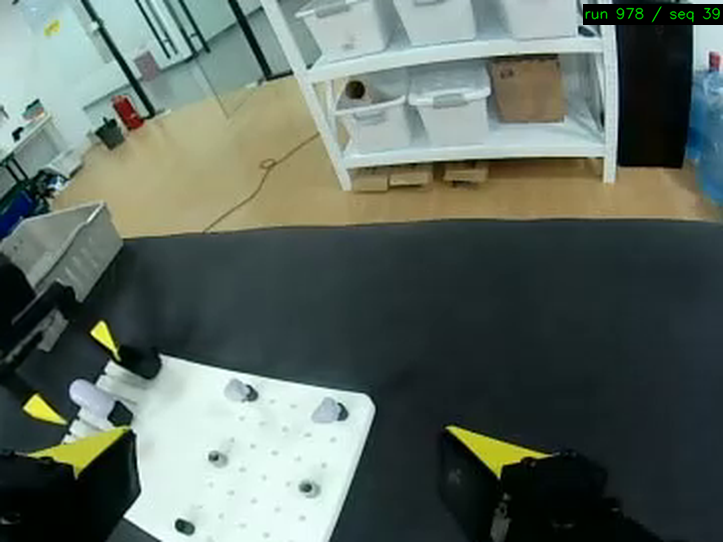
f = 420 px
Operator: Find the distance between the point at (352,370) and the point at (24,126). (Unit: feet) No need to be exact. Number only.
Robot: 16
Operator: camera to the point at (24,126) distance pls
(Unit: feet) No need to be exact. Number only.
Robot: 10
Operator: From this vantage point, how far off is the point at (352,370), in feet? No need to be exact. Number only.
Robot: 1
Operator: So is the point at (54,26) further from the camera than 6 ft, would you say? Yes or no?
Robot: Yes
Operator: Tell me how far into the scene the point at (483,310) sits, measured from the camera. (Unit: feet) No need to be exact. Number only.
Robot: 1
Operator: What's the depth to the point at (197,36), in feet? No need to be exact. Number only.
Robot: 9
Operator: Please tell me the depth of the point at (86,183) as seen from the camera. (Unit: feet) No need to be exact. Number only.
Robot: 11
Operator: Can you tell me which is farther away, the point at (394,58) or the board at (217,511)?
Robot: point at (394,58)
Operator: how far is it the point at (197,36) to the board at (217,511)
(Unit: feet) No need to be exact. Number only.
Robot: 12
